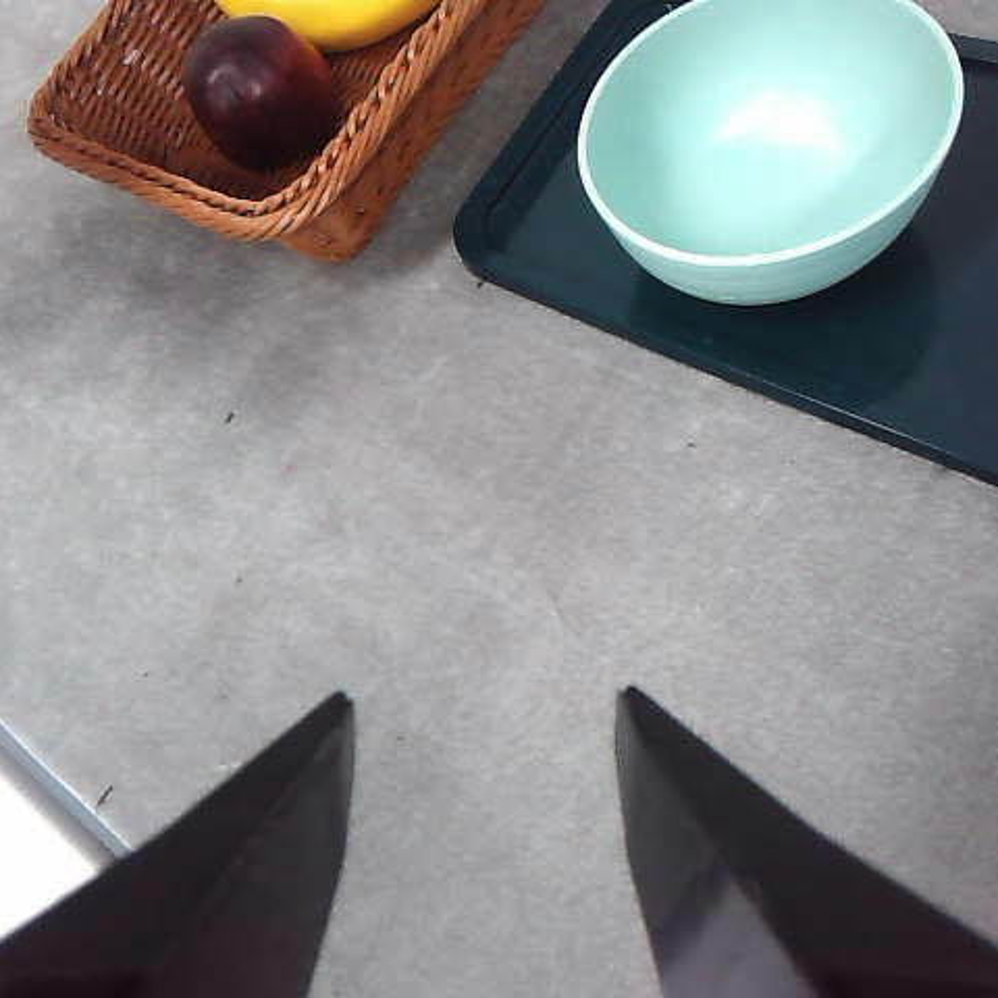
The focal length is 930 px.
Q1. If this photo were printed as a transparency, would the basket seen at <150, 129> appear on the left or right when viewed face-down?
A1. right

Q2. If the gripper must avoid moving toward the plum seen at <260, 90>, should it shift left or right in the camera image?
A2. right

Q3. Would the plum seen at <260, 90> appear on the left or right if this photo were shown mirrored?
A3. right

